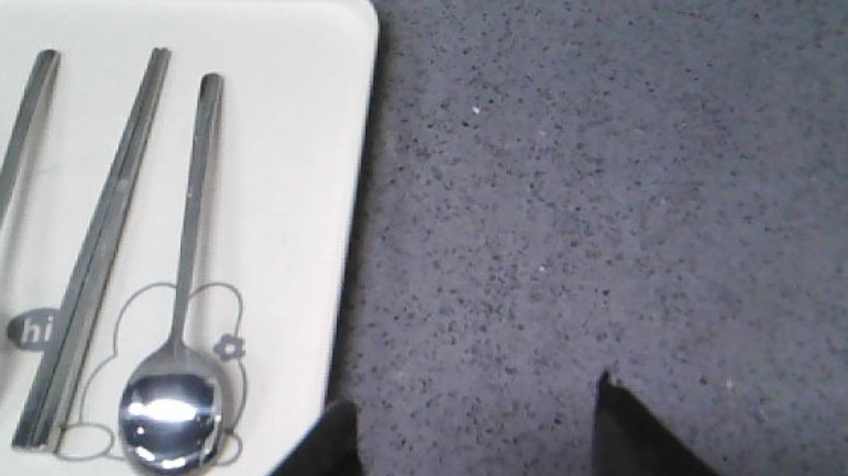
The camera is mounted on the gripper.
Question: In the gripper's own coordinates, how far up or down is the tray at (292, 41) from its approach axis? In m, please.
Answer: Up: 0.037 metres.

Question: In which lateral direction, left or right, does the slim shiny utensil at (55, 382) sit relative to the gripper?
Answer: Left.

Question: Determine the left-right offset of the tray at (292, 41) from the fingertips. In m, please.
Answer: Left: 0.086 metres.

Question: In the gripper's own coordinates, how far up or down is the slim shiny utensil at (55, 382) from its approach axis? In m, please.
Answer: Down: 0.071 metres.

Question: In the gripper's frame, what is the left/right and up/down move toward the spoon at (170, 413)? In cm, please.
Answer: Left: 10.6 centimetres and down: 7.6 centimetres.

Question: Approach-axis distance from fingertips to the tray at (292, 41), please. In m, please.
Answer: Approx. 0.266 metres.

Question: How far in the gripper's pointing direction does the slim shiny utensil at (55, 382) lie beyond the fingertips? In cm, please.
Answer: Approx. 13.9 centimetres.

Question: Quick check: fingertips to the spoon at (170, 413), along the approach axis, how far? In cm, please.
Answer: Approx. 12.6 centimetres.

